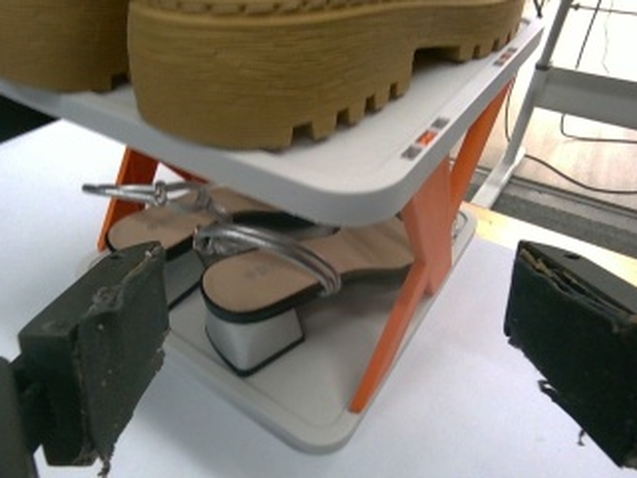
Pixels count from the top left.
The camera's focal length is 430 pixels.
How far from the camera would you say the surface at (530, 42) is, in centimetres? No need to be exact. The range from the camera to the surface at (530, 42) is 25 centimetres.
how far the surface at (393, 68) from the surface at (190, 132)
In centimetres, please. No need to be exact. The distance of the surface at (393, 68) from the surface at (190, 132) is about 8 centimetres.
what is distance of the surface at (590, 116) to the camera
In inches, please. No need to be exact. The surface at (590, 116) appears at a camera distance of 58 inches.
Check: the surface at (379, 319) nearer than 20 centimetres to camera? No.
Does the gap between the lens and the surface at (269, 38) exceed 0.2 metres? No.
